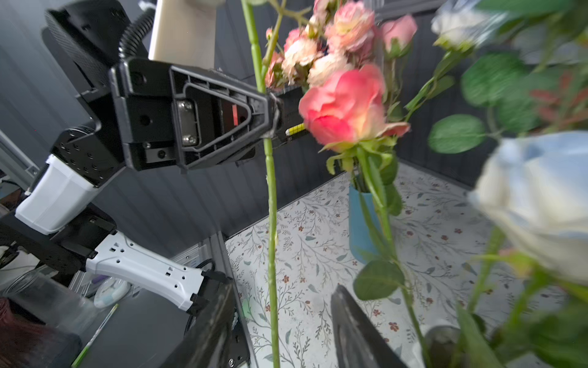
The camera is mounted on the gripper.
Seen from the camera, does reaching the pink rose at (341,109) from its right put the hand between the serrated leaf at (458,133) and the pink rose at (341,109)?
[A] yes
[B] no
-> [A] yes
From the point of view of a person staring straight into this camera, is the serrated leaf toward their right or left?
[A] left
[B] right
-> [A] left
